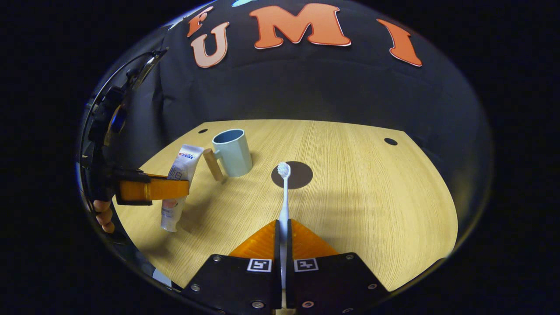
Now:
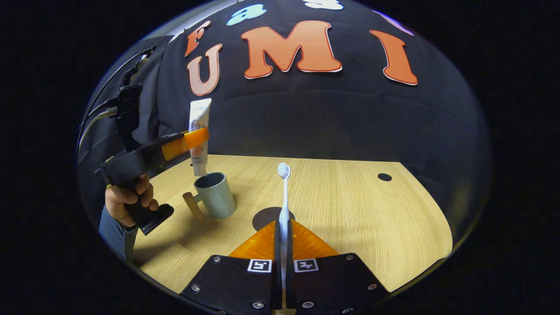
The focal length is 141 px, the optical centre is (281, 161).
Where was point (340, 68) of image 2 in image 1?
[349, 43]
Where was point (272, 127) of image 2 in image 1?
[283, 92]
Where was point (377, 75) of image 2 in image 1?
[384, 53]
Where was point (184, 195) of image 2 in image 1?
[204, 152]
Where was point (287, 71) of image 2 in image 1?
[297, 43]
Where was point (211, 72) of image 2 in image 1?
[218, 46]
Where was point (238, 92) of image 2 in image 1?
[248, 61]
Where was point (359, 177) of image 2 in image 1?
[367, 139]
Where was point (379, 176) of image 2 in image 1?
[385, 140]
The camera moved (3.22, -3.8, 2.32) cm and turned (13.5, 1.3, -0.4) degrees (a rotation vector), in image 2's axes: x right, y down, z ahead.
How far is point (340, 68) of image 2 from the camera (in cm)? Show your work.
In image 1: (349, 43)
Lens distortion: too large to triangulate
Depth by eye ~ 32.6 cm
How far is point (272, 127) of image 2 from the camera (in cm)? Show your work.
In image 1: (283, 92)
Lens distortion: too large to triangulate
Depth by eye ~ 54.1 cm
